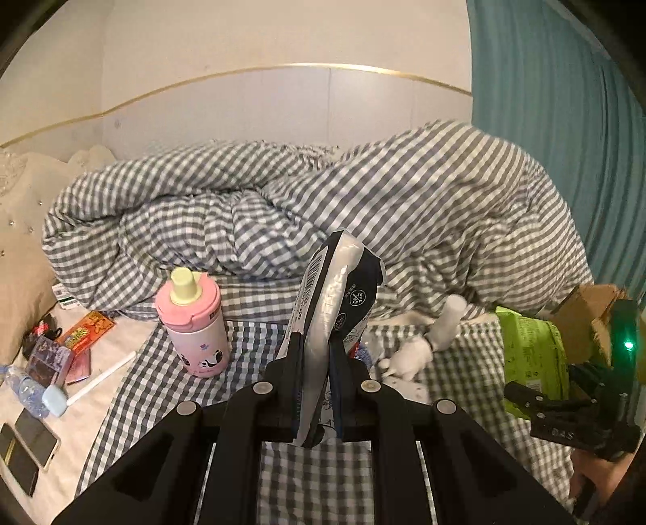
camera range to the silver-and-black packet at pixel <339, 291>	12.0 cm.
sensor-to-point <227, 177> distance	38.8 cm.
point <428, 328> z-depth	39.2 cm.
